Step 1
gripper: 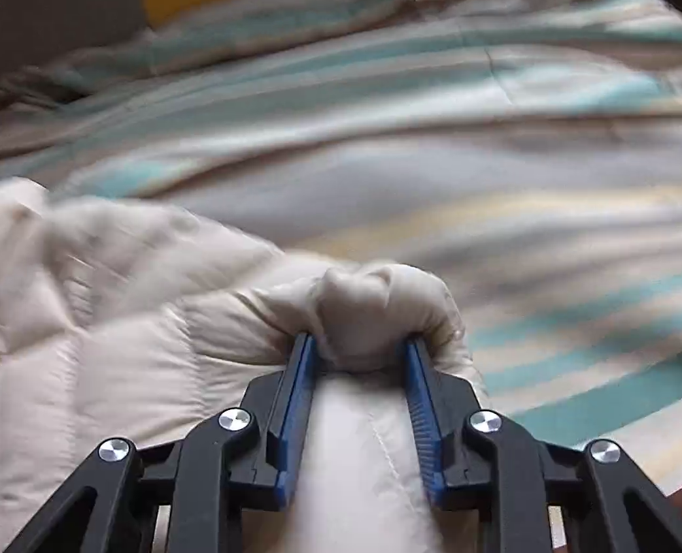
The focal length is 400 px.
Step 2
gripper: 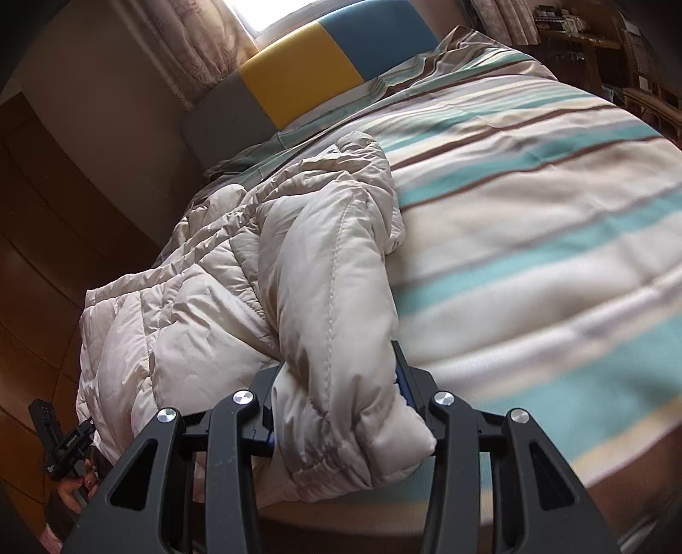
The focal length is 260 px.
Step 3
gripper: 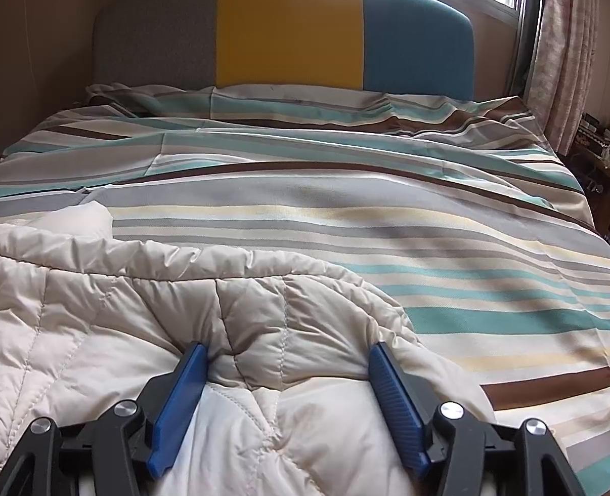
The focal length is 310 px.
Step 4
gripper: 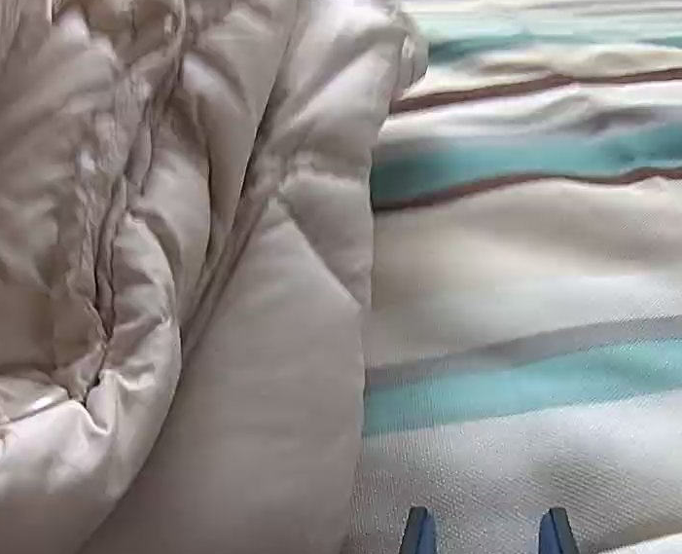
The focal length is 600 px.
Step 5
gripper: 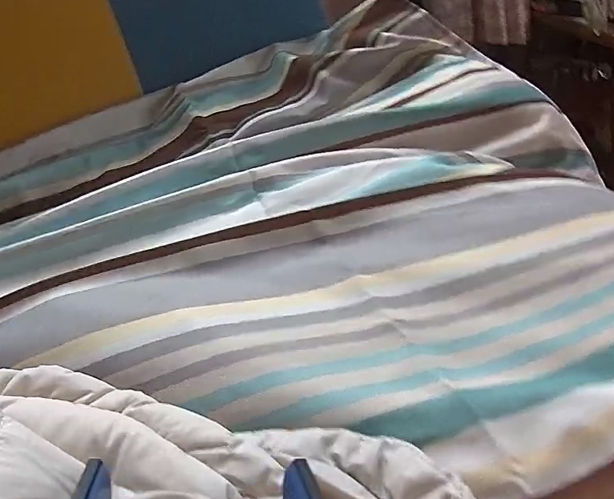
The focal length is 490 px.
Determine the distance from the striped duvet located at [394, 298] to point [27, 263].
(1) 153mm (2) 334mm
2
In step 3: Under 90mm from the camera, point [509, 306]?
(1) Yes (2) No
2
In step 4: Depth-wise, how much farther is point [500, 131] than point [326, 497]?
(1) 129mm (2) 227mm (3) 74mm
1
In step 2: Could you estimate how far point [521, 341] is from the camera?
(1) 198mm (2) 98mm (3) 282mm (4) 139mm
2
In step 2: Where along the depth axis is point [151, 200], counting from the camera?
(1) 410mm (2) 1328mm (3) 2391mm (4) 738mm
2
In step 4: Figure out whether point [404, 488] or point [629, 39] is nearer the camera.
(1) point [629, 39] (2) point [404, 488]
2
